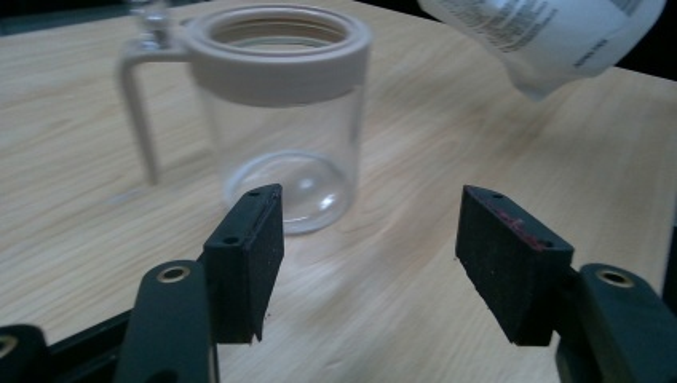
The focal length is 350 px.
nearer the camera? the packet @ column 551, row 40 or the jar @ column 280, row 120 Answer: jar
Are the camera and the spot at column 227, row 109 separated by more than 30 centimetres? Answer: No.
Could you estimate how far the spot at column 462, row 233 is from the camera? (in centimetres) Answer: 9.7
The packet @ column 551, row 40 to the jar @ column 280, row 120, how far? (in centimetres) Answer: 18.0
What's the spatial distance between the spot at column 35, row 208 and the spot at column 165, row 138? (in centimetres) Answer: 8.6
